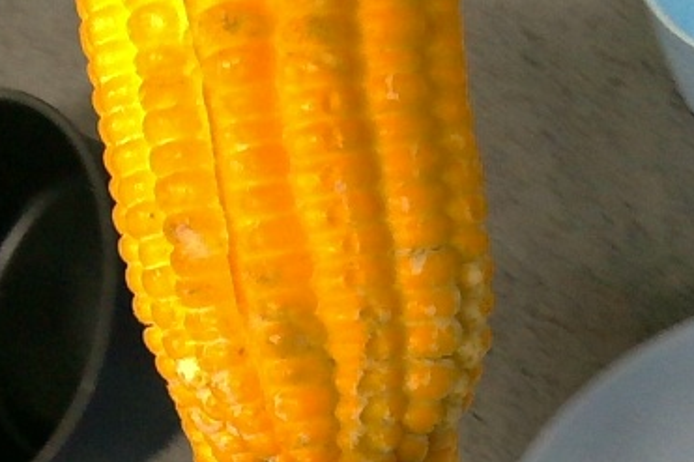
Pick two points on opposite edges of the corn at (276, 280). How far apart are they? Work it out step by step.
True size ≈ 4.5 cm
Edges: (135, 299), (487, 252)
Size in the image = √((487 - 135)² + (299 - 252)²) = 355 px
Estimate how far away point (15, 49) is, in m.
0.423
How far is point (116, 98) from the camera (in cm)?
9.4
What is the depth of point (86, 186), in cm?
36.2
